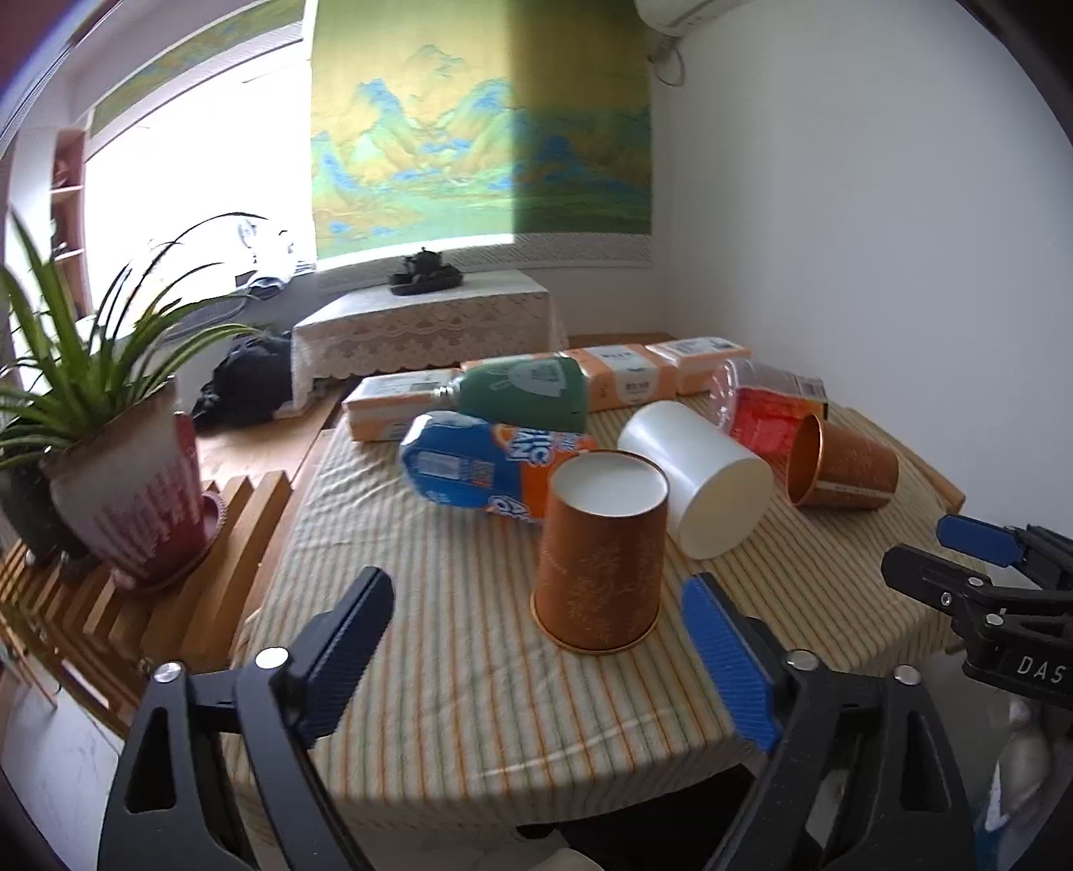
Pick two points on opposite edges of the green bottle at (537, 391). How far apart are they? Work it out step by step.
True size ≈ 11.1 cm
Endpoints: (450, 386), (587, 395)
Size in the image = √((587 - 450)² + (395 - 386)²) = 137 px
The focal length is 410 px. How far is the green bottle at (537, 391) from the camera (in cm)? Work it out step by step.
Depth = focal length · true size / size in the image = 410 · 11.1 / 137 = 33.2 cm
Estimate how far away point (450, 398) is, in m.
0.320
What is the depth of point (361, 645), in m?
0.085
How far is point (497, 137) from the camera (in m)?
1.280
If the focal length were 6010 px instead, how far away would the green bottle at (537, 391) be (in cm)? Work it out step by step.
Depth = focal length · true size / size in the image = 6010 · 11.1 / 137 = 486.9 cm
